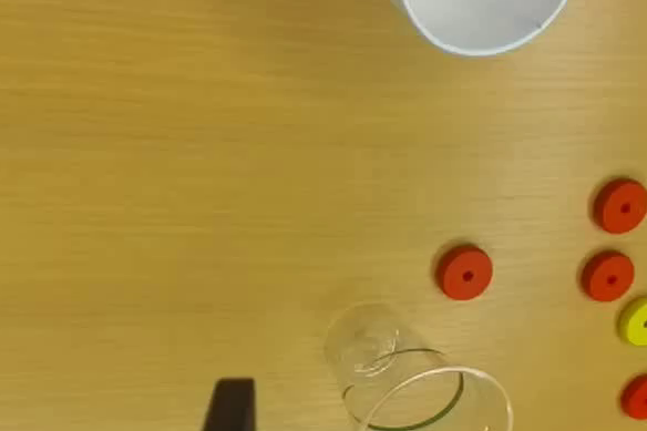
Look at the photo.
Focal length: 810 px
- The arm must reach the red disc at (607,277), starting from the orange disc at (464,268); which direction across the image is that, right or left?
- Right
- Would a block dropped immediately to the image-right of the red disc at (607,277) crowd the space between the red disc at (607,277) and the orange disc at (464,268)?
- No
